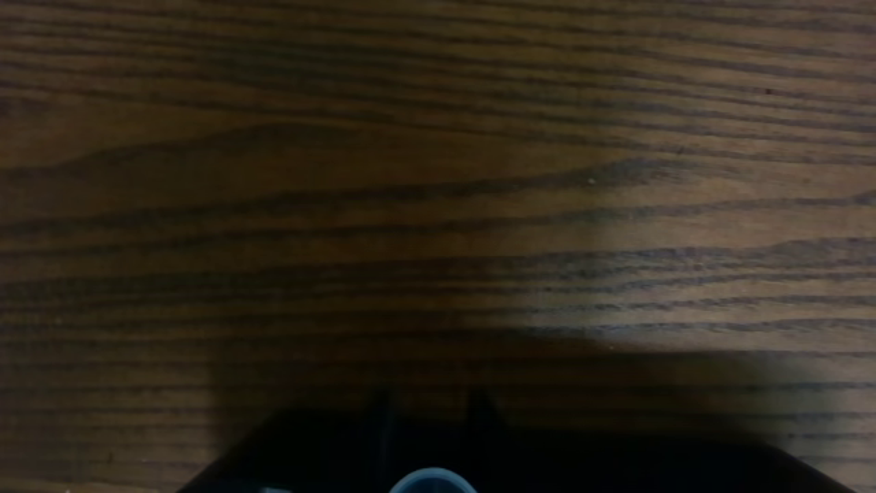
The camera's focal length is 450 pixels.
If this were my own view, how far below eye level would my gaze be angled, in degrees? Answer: roughly 81°
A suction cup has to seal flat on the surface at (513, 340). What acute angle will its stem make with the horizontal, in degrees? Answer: roughly 90°
